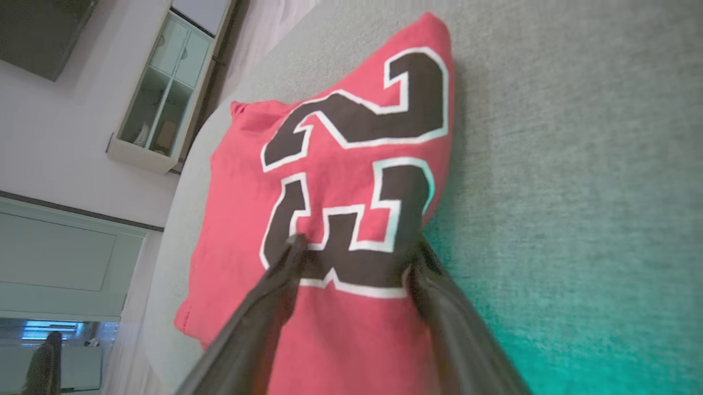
what depth is pixel 621,266 at
(in cm)
7 cm

what depth is pixel 550,211 at
(in cm)
8 cm

what depth is pixel 604,58 at
(in cm)
8 cm

what depth is pixel 505,220 at
(in cm)
9 cm

